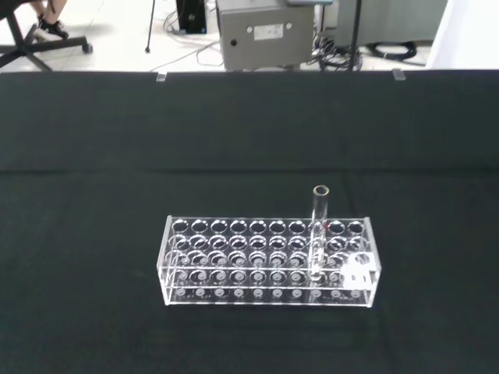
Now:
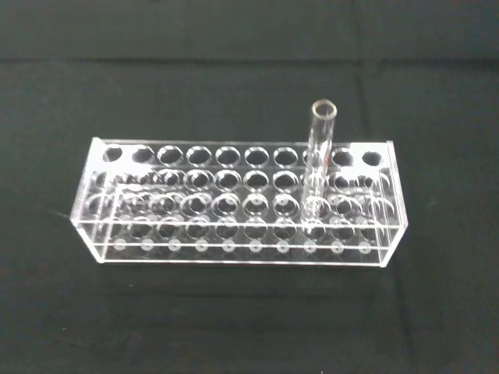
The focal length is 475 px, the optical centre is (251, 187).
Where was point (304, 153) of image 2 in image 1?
[309, 225]
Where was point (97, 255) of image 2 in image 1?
[166, 298]
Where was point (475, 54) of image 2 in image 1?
[429, 164]
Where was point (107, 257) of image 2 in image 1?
[172, 300]
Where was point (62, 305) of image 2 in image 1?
[140, 333]
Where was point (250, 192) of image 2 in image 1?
[273, 250]
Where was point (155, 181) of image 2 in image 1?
[209, 244]
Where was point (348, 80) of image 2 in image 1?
[339, 182]
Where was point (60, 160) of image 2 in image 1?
[133, 236]
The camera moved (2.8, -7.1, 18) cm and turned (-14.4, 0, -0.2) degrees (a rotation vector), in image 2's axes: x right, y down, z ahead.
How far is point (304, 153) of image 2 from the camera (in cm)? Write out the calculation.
In image 1: (309, 225)
Lens distortion: small
With the camera's turn undone = (309, 225) rotated by (14.4, 0, 0.2) degrees = (310, 105)
Disparity in y = 105 − 153 = -48 px
Pixels from centre = 105 − 187 = -82 px
Depth = (focal length × move down − pixels from centre × move ahead) / disparity = (475 × (-7.1) − (-82) × 18) / (-48) = (-3372.5 − (-1476)) / (-48) = -1896.5 / (-48) = 39.5 cm
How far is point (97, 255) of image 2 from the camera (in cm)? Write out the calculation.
In image 1: (166, 298)
Lens distortion: small
With the camera's turn undone = (166, 298) rotated by (14.4, 0, 0.2) degrees = (168, 176)
Disparity in y = 176 − 255 = -79 px
Pixels from centre = 176 − 187 = -11 px
Depth = (focal length × move down − pixels from centre × move ahead) / disparity = (475 × (-7.1) − (-11) × 18) / (-79) = (-3372.5 − (-198)) / (-79) = -3174.5 / (-79) = 40.2 cm
